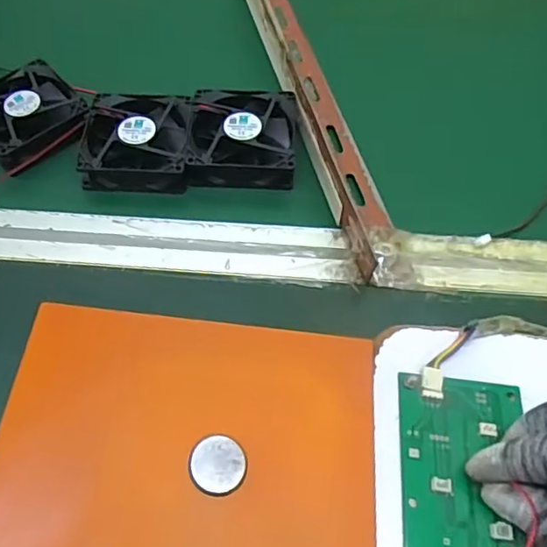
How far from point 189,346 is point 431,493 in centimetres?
15.1

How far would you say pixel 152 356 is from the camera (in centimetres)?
33.7

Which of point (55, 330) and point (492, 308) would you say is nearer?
point (55, 330)

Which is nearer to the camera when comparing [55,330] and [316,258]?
[55,330]

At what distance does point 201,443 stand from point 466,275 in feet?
0.68

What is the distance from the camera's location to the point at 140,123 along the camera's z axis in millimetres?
418

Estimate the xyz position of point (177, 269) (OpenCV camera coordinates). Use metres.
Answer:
(-0.066, -0.003, 0.384)

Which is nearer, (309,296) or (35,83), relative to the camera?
(309,296)

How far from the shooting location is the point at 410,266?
1.283 feet

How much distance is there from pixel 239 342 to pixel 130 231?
11.5cm

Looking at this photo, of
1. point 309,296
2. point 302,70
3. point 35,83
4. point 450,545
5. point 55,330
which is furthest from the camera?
point 302,70

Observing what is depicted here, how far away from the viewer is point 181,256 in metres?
0.39

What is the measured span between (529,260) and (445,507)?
0.18m

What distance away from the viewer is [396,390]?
1.096ft

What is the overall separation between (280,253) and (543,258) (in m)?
0.18

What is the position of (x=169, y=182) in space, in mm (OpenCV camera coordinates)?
(-77, -67, 413)

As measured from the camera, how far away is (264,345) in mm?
354

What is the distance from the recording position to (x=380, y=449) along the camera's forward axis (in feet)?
1.04

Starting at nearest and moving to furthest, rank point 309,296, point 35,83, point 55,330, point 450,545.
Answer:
point 450,545 → point 55,330 → point 309,296 → point 35,83

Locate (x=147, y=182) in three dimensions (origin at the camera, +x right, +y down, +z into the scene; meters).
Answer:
(-0.093, -0.067, 0.411)

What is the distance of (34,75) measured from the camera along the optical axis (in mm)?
438

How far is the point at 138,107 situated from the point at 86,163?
0.222ft

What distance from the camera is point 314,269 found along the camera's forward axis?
38.9 centimetres
